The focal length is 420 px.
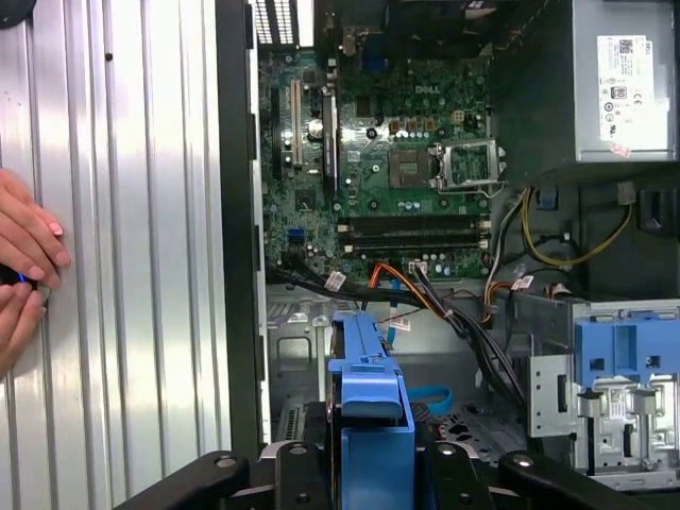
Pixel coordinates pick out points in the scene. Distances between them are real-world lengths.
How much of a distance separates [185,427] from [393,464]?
0.405 metres

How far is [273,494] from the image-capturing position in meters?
0.102

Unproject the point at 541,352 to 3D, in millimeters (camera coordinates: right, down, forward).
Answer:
(174, 78, 358)

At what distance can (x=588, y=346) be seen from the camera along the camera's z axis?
1.000 feet

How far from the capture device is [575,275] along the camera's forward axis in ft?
1.473

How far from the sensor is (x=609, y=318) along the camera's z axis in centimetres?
31.1

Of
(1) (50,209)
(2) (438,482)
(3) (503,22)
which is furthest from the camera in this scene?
(1) (50,209)

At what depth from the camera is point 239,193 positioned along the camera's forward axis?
284 mm

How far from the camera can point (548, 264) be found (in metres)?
0.421

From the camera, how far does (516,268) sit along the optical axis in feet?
1.517

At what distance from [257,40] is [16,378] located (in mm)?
438

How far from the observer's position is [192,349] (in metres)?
0.458

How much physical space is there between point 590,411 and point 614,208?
213 mm

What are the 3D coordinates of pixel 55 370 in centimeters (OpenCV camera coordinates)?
(-30.5, 11.8, 45.0)

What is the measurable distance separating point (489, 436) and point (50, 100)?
573 millimetres

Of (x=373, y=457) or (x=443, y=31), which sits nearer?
(x=373, y=457)

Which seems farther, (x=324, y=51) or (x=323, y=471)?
(x=324, y=51)

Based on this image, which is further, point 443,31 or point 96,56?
point 96,56

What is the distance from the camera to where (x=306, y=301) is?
44.7 centimetres

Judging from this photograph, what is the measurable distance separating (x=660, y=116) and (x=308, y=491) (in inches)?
14.65

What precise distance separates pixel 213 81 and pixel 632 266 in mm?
462

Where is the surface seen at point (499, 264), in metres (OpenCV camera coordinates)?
(0.174, 0.003, 0.451)

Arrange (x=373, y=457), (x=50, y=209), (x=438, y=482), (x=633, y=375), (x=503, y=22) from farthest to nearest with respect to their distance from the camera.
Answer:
(x=50, y=209) → (x=503, y=22) → (x=633, y=375) → (x=373, y=457) → (x=438, y=482)
